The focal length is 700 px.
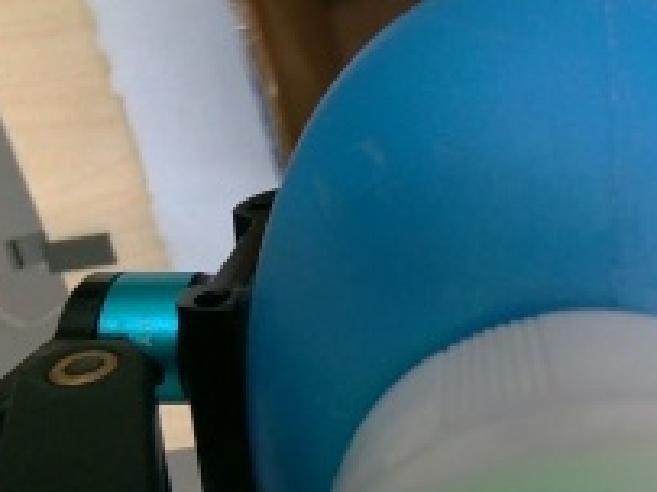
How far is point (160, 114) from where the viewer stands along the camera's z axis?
413 mm

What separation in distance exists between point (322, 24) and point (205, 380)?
0.27 meters

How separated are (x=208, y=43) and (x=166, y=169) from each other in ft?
0.26

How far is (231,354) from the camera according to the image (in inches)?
3.97

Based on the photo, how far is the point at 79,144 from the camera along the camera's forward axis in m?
0.44

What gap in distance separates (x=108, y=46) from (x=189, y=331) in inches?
13.59

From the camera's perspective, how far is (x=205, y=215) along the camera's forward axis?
0.43 meters

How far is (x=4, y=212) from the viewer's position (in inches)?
52.44

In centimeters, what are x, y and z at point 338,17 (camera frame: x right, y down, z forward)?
(0.6, -12.2, 37.5)

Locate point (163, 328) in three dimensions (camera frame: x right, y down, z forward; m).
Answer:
(-0.023, 0.012, 0.105)

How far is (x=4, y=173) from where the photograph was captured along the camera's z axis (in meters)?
1.31

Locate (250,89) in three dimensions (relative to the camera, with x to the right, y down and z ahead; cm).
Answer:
(-4.2, -8.8, 40.1)

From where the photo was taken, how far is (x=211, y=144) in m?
0.41

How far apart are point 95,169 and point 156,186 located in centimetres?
4.1

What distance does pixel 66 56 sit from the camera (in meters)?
0.42

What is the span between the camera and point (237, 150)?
1.353 ft
